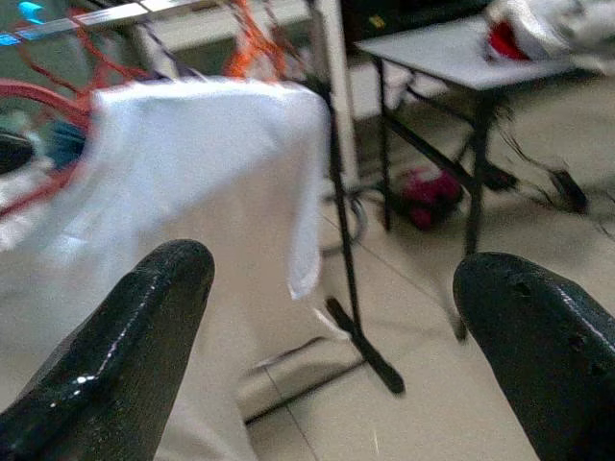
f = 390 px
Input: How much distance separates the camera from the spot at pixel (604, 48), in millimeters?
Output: 594
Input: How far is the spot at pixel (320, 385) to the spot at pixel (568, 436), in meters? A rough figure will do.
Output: 0.92
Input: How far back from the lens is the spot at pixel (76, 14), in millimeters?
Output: 523
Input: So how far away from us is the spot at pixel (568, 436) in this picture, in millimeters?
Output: 66
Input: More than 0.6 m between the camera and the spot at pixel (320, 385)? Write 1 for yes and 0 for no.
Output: 1
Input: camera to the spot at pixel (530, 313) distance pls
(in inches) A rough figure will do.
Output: 3
